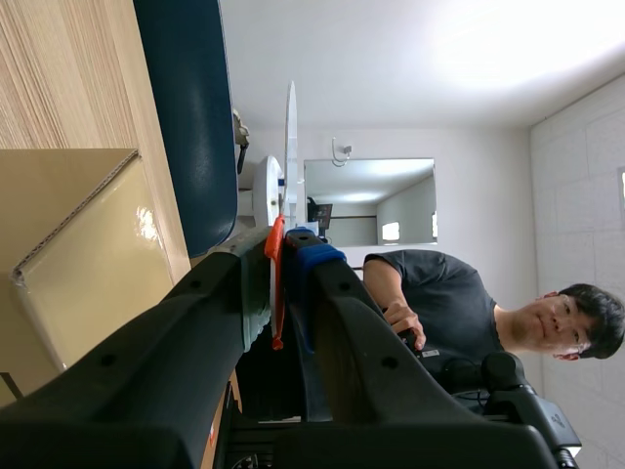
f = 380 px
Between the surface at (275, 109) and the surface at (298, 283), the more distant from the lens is the surface at (275, 109).
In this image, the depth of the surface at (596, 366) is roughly 2.21 m.
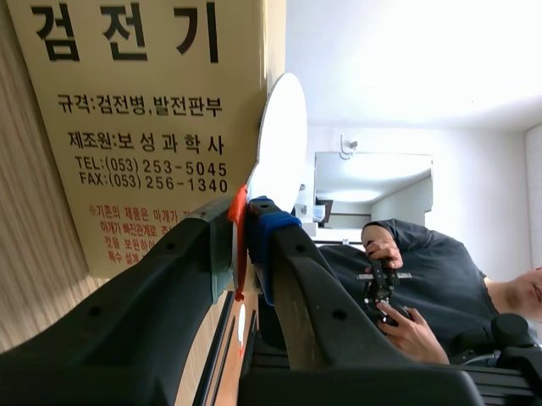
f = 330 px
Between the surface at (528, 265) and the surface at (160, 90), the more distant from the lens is the surface at (528, 265).
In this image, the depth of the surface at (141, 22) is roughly 0.12 m.
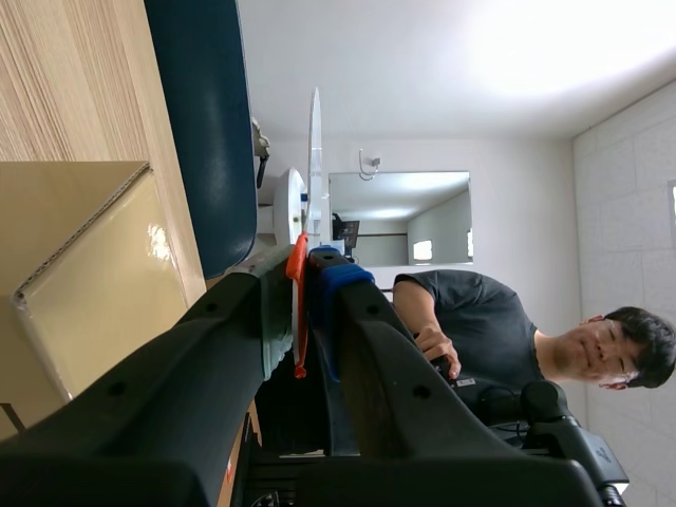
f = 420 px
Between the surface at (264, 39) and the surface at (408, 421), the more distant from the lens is the surface at (264, 39).
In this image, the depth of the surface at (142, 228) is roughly 0.17 m.
